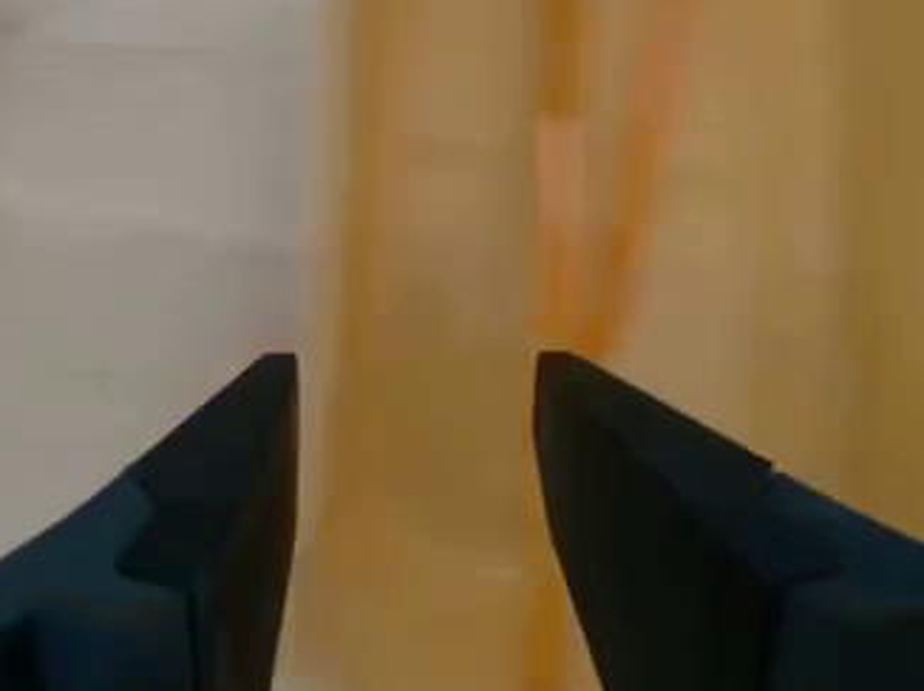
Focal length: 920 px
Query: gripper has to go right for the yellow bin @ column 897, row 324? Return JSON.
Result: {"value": true}
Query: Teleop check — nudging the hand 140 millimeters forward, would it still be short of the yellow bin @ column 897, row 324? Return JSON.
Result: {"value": false}
